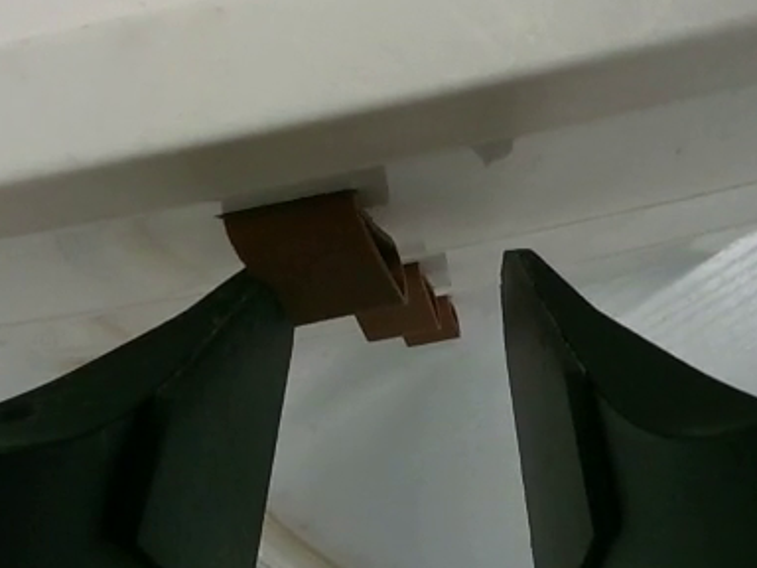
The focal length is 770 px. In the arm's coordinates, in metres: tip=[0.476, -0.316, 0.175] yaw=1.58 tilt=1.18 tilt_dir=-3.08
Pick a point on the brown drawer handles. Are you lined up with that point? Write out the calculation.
Brown drawer handles: pixel (316, 255)
Where the gripper would land, going straight down: (395, 264)
Offset right in the image ≈ -0.008 m
Offset up in the image ≈ -0.004 m
Image right, in the arm's axes = (cos(yaw), sin(yaw)) = (cos(1.58), sin(1.58)) = (-0.009, 1.000)
Image up, in the arm's axes = (-sin(yaw), cos(yaw)) = (-1.000, -0.009)
Move = offset right × image right + offset up × image up = -0.008 × (-0.009, 1.000) + (-0.004) × (-1.000, -0.009) = (0.004, -0.008) m
Target = tip + move = (0.476, -0.316) + (0.004, -0.008) = (0.480, -0.324) m
Distance to move = √(0.004² + (-0.008)²) = 0.009 m
Lined up (within 0.02 m)? 0.009 < 0.02, so yes
